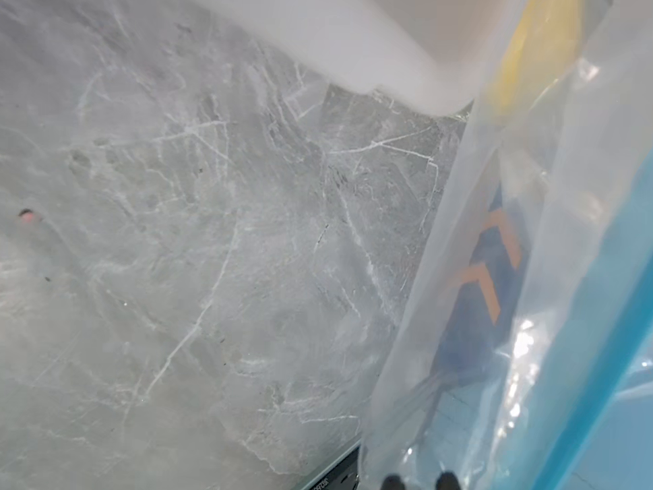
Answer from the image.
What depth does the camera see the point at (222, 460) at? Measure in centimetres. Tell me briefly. Its depth is about 31.5 cm.
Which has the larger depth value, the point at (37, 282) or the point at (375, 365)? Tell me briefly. the point at (375, 365)
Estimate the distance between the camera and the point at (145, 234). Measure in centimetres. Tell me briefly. Maybe 20.4 cm.
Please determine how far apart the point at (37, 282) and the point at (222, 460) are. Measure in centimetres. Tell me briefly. Somewhere around 18.2 cm.
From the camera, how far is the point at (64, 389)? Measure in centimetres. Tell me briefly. 20.7 cm from the camera.
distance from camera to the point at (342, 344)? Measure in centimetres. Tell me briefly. 38.4 cm or so.
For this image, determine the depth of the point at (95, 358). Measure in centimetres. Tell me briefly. 21.2 cm from the camera.
